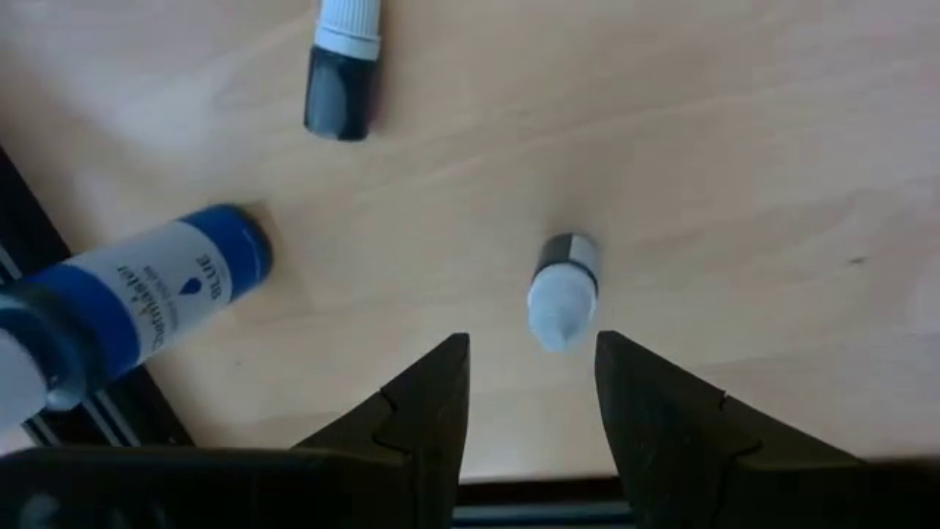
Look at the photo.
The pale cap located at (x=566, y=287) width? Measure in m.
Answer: The breadth of the pale cap located at (x=566, y=287) is about 0.02 meters.
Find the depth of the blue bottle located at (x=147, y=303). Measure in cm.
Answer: In this image, the depth of the blue bottle located at (x=147, y=303) is roughly 13 centimeters.
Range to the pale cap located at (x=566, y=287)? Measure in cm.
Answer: In camera coordinates, the pale cap located at (x=566, y=287) has a depth of 13 centimeters.
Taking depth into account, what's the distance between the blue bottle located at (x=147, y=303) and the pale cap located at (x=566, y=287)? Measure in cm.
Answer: In the real scene, the blue bottle located at (x=147, y=303) and the pale cap located at (x=566, y=287) are separated by 11 centimeters, point to point.
